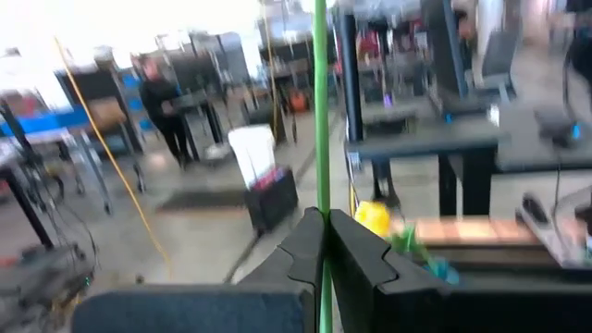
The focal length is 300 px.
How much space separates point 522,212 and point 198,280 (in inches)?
74.53

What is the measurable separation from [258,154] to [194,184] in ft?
3.758

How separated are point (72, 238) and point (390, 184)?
9.777ft

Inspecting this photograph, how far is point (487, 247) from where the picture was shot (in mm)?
603

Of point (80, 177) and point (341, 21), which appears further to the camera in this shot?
point (80, 177)

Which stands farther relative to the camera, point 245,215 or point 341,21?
point 245,215

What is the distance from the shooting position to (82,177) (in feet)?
12.995

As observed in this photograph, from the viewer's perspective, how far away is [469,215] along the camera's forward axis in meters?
0.922

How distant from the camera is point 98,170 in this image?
3.509m

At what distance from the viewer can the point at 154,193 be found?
363.2 centimetres

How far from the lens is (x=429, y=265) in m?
0.470

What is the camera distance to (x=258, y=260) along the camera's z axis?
2096 millimetres

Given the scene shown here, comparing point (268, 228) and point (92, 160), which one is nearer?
point (268, 228)

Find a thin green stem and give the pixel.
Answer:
[322,110]

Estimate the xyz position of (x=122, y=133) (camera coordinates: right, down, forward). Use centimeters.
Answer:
(-211.1, -42.7, 356.7)

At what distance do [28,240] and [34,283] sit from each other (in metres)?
0.717

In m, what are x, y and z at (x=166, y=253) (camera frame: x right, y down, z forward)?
(-1.056, 0.674, 2.374)

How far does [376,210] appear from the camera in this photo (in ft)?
1.049
